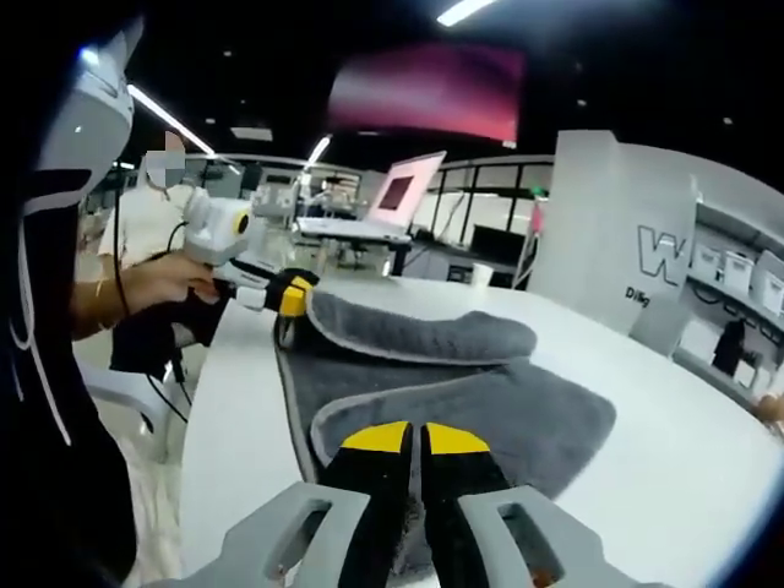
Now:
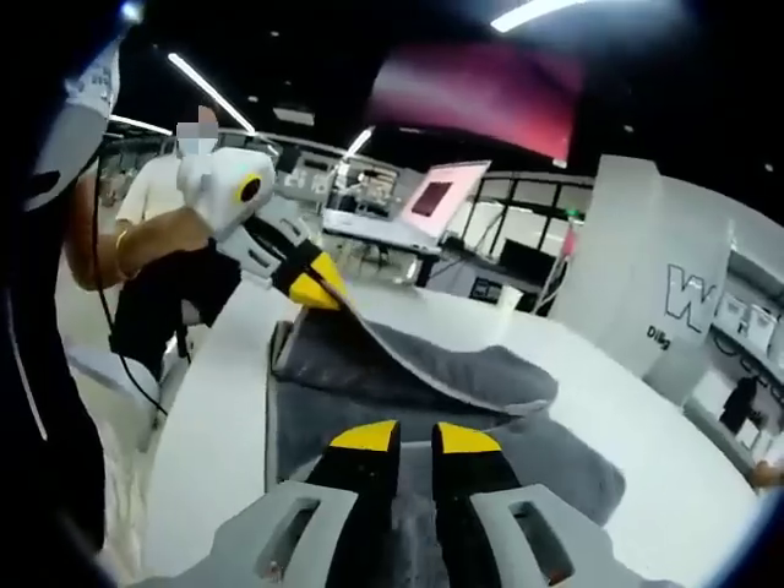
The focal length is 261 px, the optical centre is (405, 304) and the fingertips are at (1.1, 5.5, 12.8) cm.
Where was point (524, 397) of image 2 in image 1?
[505, 348]
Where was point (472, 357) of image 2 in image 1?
[452, 323]
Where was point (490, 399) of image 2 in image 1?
[474, 356]
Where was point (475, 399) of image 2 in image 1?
[461, 359]
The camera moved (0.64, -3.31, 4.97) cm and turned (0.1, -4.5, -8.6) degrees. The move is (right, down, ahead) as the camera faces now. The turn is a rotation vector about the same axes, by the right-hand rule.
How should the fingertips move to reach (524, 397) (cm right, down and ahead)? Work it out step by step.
In image 1: (505, 348)
Lens distortion: too large to triangulate
Estimated depth ≈ 28.8 cm
Right of the camera ≈ 15.0 cm
Down from the camera ≈ 11.7 cm
From the fingertips = (right, down, depth) - fingertips = (15.0, 11.7, 28.8) - (1.1, 5.5, 12.8) = (13.9, 6.2, 16.0) cm
Between the fingers? no
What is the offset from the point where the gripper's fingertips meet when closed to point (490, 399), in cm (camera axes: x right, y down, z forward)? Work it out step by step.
In image 1: (474, 356)
Lens distortion: too large to triangulate
Estimated depth ≈ 28.2 cm
Right of the camera ≈ 10.1 cm
Down from the camera ≈ 11.3 cm
From the fingertips = (right, down, depth) - fingertips = (10.1, 11.3, 28.2) - (1.1, 5.5, 12.8) = (9.0, 5.8, 15.4) cm
Between the fingers? no
